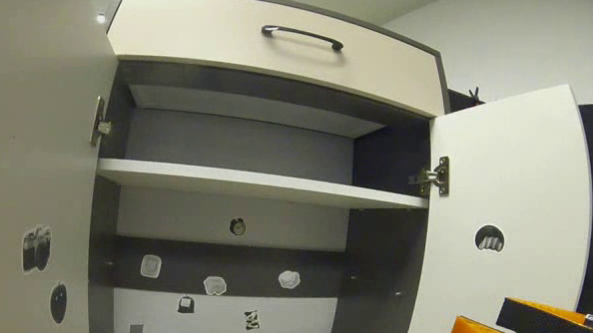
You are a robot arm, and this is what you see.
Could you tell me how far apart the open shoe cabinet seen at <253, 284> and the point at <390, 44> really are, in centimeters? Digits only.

58.0

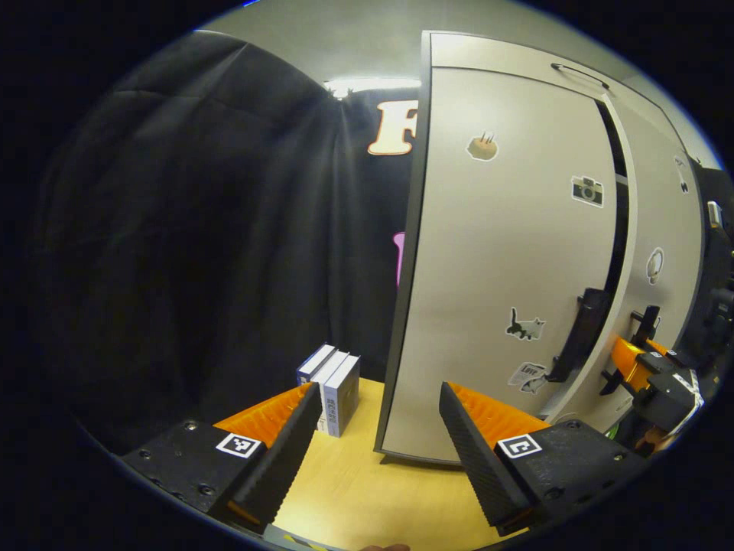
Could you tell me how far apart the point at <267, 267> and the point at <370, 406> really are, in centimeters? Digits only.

62.2

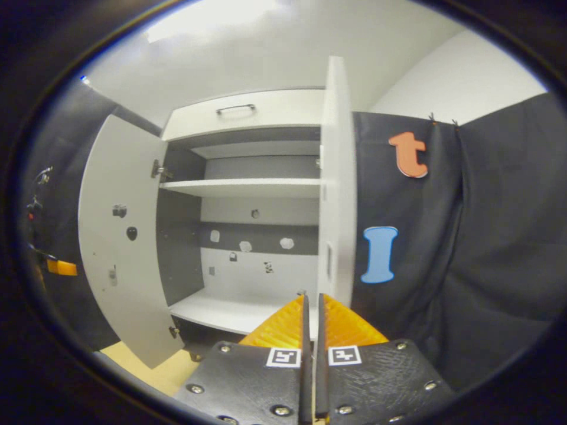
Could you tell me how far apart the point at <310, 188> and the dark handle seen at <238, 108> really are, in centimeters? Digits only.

29.4

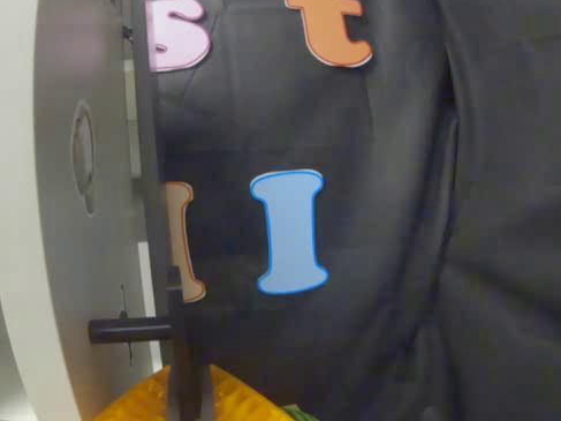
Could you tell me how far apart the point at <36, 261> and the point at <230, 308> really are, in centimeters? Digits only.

65.6

